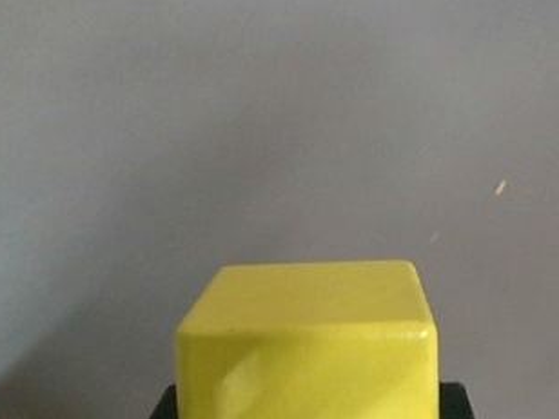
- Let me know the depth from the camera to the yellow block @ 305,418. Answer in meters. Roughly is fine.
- Around 0.14 m
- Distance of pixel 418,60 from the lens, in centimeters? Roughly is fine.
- Around 35 cm
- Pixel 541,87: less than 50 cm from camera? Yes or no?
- Yes
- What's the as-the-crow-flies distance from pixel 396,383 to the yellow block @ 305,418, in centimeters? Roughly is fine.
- Around 2 cm
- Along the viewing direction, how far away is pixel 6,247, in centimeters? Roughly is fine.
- Around 38 cm
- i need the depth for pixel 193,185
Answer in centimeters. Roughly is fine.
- Around 37 cm
